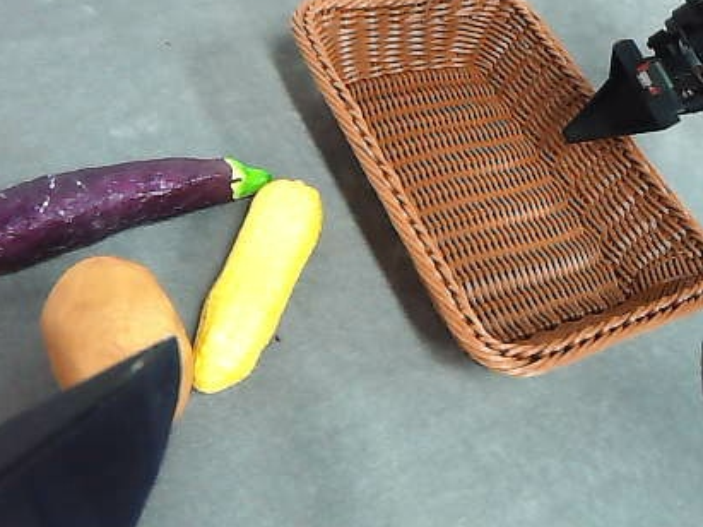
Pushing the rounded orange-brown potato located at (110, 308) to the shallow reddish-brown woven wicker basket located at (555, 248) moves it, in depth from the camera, farther
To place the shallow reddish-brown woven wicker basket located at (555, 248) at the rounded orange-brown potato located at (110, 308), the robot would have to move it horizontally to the left in the image.
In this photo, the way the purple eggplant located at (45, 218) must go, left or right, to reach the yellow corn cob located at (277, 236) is right.
